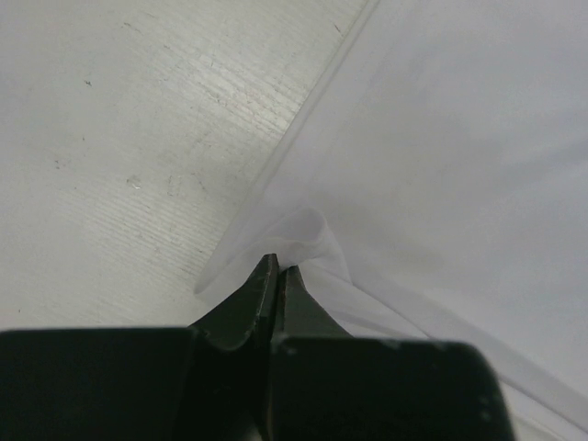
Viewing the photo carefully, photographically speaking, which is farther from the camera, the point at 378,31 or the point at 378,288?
the point at 378,288

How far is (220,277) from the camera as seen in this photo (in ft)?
0.69

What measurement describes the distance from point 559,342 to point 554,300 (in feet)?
0.09

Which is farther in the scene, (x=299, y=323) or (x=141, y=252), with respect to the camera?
(x=141, y=252)

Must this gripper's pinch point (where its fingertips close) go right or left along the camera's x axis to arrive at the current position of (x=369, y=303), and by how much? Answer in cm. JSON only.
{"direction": "right", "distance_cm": 5.2}

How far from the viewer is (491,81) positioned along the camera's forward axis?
0.20 metres

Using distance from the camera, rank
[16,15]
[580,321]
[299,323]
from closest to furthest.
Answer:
[299,323], [16,15], [580,321]

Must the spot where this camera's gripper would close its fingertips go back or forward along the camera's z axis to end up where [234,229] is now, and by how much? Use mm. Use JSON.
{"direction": "forward", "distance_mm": 58}

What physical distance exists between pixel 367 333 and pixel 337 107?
135 mm

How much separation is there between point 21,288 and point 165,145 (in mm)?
119

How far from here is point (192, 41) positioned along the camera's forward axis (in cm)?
18.8

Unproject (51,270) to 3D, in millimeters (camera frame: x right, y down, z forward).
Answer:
(-138, 26, 206)

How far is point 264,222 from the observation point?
207 mm

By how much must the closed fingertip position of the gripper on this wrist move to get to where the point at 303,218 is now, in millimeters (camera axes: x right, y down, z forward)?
(12, -21, 58)

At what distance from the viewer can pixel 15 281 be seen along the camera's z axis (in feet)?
0.68

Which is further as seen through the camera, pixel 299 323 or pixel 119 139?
pixel 119 139

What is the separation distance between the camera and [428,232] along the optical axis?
0.21 metres

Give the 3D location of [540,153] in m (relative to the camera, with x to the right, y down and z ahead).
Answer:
(0.145, -0.041, 0.209)

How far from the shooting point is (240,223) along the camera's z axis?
0.678ft

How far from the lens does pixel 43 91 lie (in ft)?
0.62

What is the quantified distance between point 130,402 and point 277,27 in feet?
0.65

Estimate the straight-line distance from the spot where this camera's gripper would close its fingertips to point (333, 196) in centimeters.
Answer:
7.2

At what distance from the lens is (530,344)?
0.753 feet

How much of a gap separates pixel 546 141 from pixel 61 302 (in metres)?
0.30

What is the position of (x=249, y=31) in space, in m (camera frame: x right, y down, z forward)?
(-0.022, -0.101, 0.188)

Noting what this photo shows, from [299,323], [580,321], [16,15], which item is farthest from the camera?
[580,321]

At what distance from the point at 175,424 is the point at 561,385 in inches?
11.30
